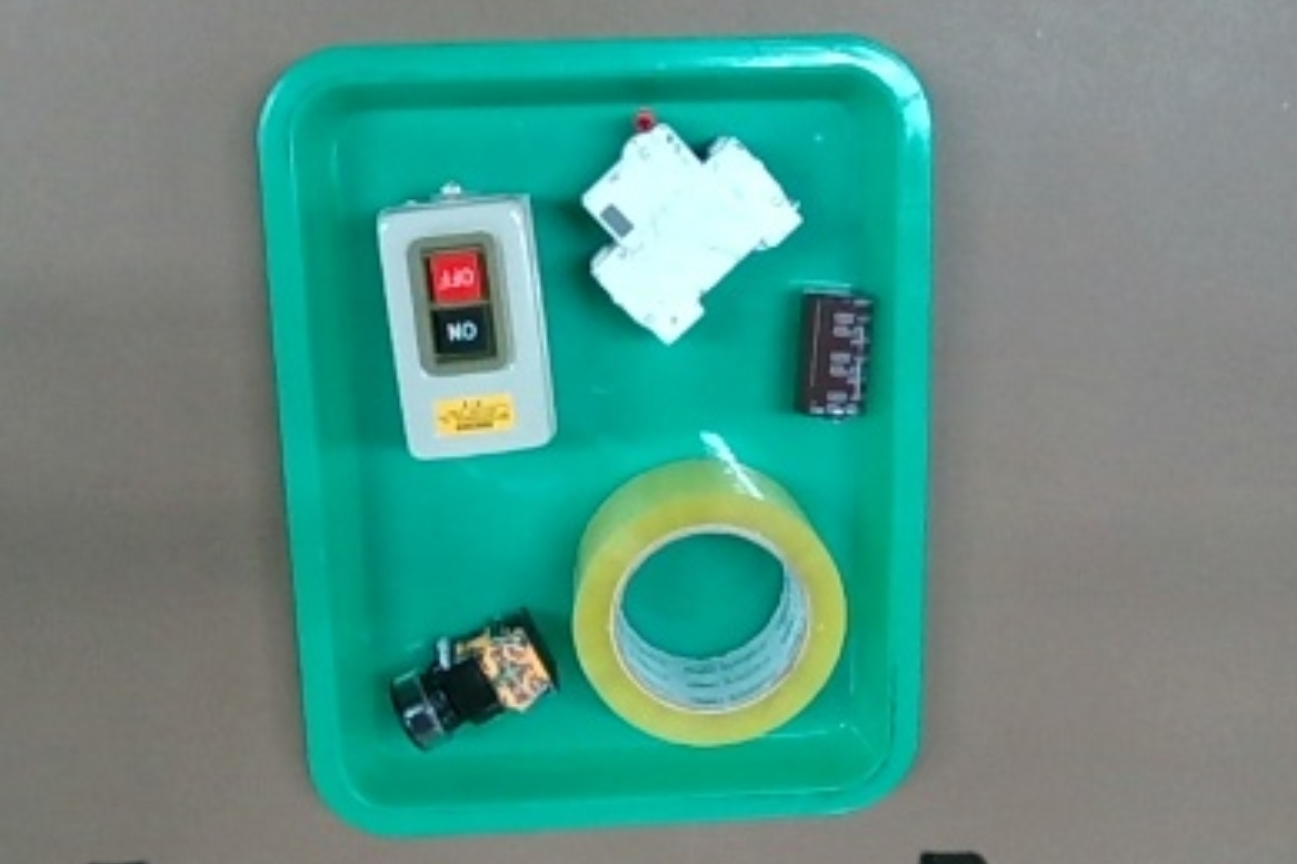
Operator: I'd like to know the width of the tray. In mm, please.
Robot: 265 mm
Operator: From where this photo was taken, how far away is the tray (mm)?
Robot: 502 mm
